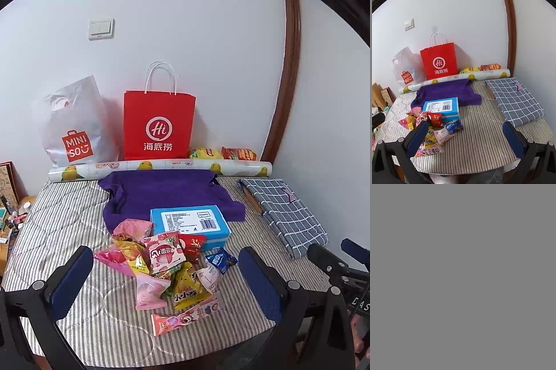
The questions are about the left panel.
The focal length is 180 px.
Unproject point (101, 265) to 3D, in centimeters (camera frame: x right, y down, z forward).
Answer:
(-15.9, 15.5, 28.5)

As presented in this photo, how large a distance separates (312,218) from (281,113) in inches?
19.90

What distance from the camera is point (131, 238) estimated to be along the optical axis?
30.3cm

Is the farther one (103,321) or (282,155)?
(282,155)

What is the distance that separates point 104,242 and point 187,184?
1.030ft

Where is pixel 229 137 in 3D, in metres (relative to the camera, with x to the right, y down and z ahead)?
(0.206, -0.218, 0.768)

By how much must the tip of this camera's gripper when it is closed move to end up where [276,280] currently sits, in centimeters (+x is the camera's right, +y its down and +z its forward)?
(6.1, 0.1, -5.8)

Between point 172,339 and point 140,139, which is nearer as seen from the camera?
point 172,339

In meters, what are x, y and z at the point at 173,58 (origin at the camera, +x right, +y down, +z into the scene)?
(-0.025, -0.459, 0.507)

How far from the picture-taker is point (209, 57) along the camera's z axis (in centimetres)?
53.2

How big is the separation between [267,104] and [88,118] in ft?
2.467

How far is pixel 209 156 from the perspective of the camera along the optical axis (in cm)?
68.9

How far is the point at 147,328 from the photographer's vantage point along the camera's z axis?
0.204 meters

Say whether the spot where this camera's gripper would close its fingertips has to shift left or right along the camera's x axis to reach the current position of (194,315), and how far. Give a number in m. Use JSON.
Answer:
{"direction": "right", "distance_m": 0.035}

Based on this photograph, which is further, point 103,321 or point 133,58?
point 133,58

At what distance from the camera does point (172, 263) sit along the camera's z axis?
0.871 ft

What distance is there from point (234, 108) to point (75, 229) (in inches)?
28.82

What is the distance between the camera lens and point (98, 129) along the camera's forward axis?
46.0cm

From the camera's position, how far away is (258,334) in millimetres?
210

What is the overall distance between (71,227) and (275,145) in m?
0.918

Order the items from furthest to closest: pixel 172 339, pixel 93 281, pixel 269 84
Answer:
pixel 269 84 > pixel 93 281 > pixel 172 339

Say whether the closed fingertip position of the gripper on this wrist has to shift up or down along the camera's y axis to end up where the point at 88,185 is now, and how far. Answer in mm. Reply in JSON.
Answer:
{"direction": "up", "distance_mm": 48}

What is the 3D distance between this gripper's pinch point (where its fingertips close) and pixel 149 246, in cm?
17.9

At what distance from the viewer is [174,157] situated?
61.9cm

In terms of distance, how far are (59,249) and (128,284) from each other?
17.9 cm

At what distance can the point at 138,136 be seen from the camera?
542mm

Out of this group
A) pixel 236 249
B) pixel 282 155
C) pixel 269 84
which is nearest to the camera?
pixel 236 249
